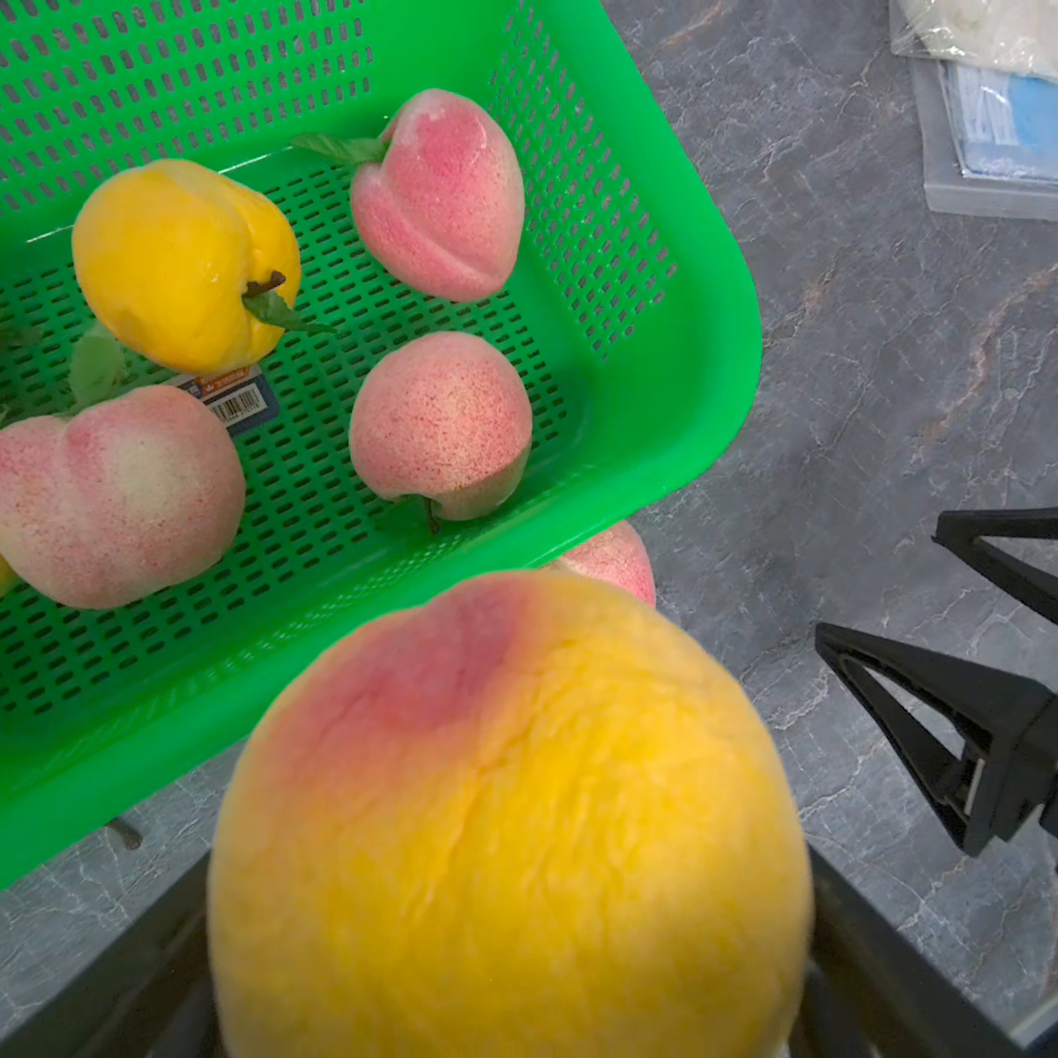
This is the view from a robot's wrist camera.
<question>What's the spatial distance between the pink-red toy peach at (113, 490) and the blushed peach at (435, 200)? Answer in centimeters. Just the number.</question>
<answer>15.5</answer>
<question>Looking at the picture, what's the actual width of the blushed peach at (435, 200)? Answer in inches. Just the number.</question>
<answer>2.5</answer>
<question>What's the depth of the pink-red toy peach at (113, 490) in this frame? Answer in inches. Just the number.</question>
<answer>7.4</answer>
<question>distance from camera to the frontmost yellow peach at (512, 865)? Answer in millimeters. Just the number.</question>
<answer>63</answer>
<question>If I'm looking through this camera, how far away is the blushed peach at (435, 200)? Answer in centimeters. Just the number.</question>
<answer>23.5</answer>
